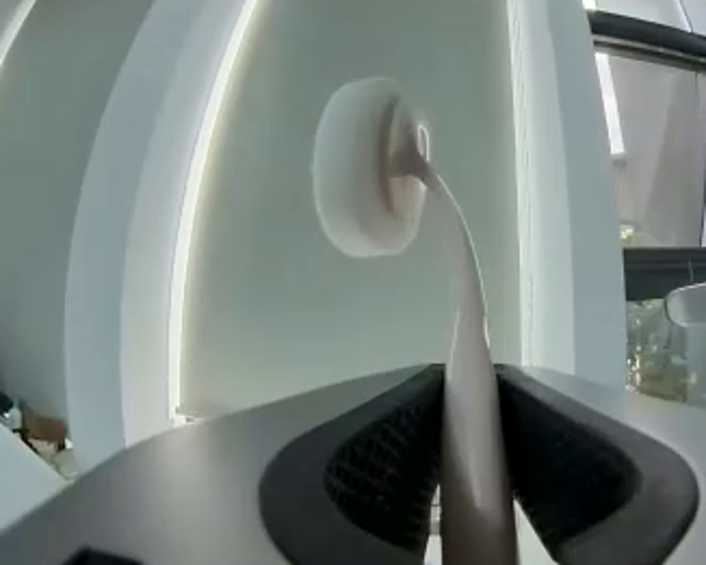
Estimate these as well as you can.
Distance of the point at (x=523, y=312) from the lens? 63.4 centimeters
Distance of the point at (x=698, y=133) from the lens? 62.0 centimeters
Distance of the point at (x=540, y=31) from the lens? 47.9 centimeters
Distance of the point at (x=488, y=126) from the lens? 67.3 centimeters
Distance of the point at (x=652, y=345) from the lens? 72.7 centimeters
